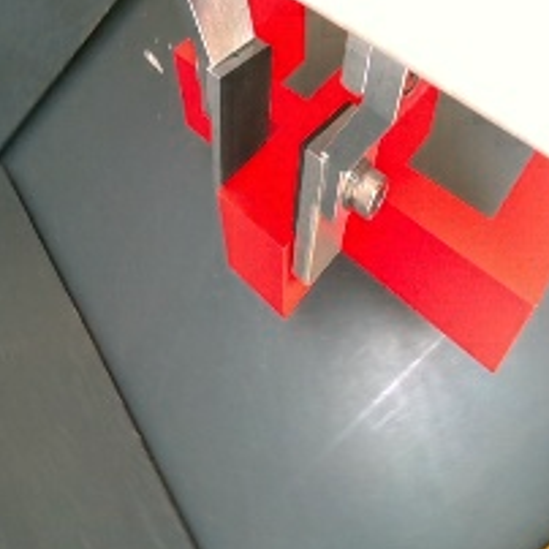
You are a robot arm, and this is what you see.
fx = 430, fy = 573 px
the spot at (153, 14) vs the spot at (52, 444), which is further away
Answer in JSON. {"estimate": "spot at (153, 14)"}
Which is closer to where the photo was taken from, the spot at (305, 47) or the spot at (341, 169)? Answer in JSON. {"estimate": "spot at (341, 169)"}
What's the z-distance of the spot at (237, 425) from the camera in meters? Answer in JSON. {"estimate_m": 0.263}
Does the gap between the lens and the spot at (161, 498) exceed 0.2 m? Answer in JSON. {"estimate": true}
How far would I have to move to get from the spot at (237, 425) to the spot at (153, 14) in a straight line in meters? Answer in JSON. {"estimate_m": 0.214}
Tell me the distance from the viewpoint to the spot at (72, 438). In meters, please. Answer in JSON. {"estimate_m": 0.244}
